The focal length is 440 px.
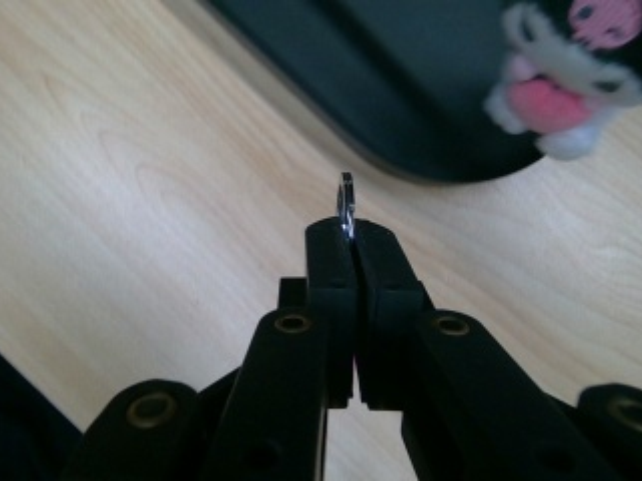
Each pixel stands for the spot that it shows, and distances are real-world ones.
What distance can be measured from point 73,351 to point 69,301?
3.0cm

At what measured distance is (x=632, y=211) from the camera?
0.246 meters

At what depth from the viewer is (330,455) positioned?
9.89 inches

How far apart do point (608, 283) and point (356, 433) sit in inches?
6.54

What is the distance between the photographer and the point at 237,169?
24.8 centimetres

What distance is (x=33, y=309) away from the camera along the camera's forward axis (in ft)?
0.826

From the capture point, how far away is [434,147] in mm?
243

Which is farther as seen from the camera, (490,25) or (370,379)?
(490,25)

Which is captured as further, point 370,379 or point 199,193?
point 199,193

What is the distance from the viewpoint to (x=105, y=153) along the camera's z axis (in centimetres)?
24.9

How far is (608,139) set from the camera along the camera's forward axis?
0.804 ft

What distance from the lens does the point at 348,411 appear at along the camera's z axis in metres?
0.251

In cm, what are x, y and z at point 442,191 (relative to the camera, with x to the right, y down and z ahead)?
(6.8, -2.8, 24.7)

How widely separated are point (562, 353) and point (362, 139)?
0.166 meters

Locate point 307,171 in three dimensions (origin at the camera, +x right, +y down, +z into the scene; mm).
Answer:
(-8, -39, 247)

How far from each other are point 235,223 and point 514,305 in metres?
0.165
